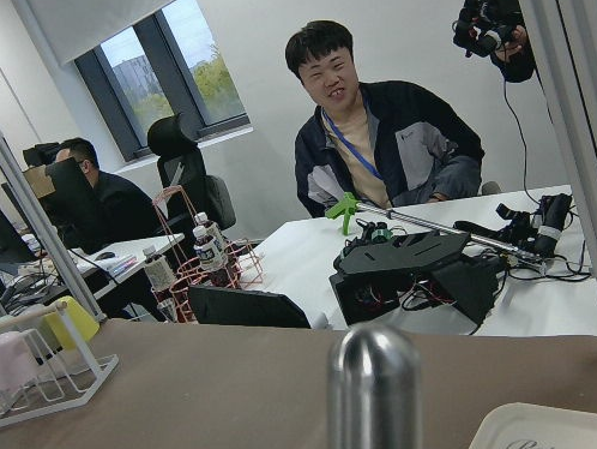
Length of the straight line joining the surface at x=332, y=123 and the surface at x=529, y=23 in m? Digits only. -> 1.30
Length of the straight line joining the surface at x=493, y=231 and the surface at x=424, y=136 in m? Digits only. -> 0.66
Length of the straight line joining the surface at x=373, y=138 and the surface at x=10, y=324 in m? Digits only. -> 1.10
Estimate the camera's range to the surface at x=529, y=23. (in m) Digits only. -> 0.48
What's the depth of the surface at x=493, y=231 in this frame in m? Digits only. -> 1.11
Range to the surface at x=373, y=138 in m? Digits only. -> 1.71
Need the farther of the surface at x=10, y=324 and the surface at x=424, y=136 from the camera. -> surface at x=424, y=136
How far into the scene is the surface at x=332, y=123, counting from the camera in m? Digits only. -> 1.76
